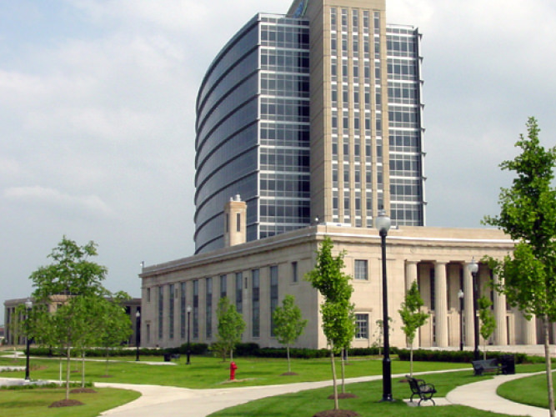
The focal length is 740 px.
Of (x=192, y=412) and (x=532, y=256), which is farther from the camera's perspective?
(x=192, y=412)

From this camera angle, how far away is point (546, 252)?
1841cm

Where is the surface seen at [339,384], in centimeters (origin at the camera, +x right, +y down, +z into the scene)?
(292, 835, 3501)

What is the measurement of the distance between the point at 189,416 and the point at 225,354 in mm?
43449

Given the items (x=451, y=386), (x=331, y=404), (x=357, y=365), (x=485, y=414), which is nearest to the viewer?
(x=485, y=414)

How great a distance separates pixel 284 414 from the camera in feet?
79.4

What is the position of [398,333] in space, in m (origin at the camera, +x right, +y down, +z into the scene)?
(11.45, 11.82, 69.74)

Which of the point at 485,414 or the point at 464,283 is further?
the point at 464,283

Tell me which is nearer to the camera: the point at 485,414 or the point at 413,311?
the point at 485,414

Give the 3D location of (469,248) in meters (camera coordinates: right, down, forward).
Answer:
(19.24, 4.07, 73.46)

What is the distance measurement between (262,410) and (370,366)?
1000 inches

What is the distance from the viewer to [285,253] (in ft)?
242

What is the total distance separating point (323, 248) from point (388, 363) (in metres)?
4.48

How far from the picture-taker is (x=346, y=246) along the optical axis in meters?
70.6

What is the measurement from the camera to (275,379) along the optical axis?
42995 mm

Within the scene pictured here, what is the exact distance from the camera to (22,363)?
71.6 m

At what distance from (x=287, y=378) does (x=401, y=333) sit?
95.6 ft

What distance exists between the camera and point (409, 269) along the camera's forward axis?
237 ft

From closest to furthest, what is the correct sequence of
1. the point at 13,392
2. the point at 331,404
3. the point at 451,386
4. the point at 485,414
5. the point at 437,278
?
the point at 485,414
the point at 331,404
the point at 451,386
the point at 13,392
the point at 437,278

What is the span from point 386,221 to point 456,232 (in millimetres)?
50810

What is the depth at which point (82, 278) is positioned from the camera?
4435 centimetres

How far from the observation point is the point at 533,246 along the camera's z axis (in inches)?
732

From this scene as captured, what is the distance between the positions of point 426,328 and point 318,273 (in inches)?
2009
